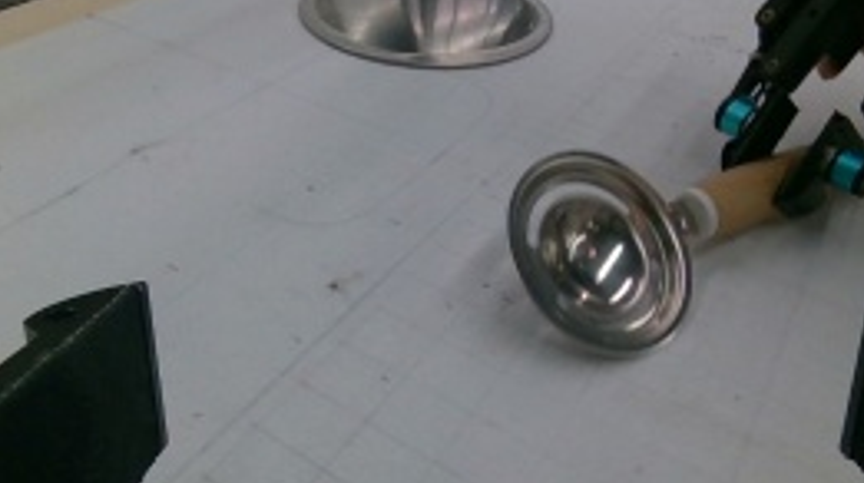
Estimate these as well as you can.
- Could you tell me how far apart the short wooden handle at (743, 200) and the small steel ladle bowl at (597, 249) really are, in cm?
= 6.6
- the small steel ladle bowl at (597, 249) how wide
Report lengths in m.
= 0.057
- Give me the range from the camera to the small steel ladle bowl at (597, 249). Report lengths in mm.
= 250
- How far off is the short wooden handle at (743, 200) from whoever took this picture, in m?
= 0.270
